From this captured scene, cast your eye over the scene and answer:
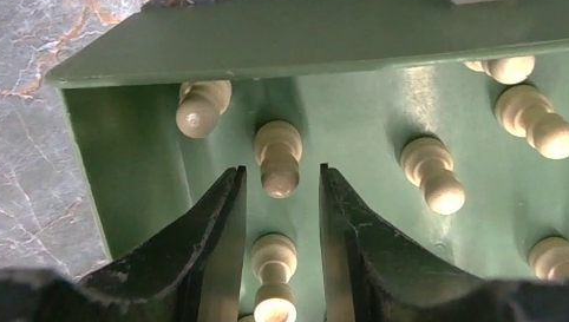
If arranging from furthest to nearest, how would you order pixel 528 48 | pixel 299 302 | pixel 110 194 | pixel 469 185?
pixel 299 302
pixel 469 185
pixel 110 194
pixel 528 48

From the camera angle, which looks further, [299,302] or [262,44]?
[299,302]

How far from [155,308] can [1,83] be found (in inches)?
5.52

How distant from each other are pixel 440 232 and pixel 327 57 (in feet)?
0.385

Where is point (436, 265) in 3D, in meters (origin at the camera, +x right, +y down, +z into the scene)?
(0.023, 0.016, 0.080)

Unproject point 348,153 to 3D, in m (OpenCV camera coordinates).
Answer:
(0.021, -0.003, 0.171)

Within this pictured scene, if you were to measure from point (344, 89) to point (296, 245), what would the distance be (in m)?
0.062

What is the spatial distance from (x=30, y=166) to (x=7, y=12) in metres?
0.052

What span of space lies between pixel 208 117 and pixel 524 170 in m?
0.111

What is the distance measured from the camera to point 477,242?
189 millimetres

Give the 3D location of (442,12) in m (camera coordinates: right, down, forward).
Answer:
(0.035, -0.033, 0.109)

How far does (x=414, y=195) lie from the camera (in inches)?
7.04

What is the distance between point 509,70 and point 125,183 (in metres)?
0.101

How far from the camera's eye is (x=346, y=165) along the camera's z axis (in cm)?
17.3

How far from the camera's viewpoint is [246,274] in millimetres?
193

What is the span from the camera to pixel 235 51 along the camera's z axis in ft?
0.325

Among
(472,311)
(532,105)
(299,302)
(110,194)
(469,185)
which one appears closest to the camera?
(472,311)

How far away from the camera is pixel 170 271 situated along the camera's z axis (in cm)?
7.8

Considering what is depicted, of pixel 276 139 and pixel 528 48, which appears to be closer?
pixel 528 48

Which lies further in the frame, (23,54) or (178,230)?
(23,54)

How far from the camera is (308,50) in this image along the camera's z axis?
0.094m

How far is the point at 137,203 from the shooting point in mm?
133

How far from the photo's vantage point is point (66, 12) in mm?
149
